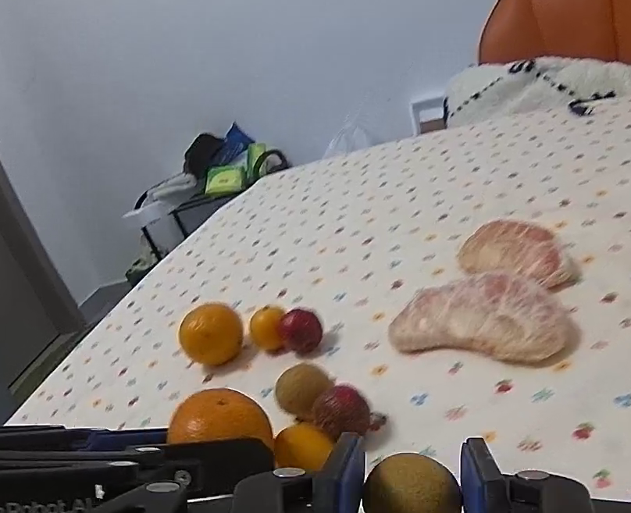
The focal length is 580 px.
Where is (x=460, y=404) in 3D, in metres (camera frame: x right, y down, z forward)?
(0.060, 0.062, 0.233)

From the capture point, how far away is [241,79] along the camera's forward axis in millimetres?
2053

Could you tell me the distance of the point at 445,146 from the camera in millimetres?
567

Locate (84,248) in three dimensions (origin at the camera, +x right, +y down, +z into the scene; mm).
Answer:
(-1191, -59, 2840)

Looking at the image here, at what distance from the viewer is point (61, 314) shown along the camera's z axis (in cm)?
277.0

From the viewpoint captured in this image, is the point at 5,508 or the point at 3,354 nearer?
the point at 5,508

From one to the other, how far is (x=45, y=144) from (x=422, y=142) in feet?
8.15

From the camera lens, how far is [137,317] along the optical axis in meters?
0.48

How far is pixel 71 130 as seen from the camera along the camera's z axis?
8.169 ft

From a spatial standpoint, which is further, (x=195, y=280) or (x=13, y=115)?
(x=13, y=115)

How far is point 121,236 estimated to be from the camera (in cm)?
269.4

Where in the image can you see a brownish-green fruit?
(412,498)

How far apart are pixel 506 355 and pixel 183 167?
6.896ft

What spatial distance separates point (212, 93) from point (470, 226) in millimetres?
1917

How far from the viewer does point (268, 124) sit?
6.918 ft

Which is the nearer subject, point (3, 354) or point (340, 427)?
point (340, 427)

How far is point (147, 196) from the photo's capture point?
7.251ft

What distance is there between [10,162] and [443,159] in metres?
2.71
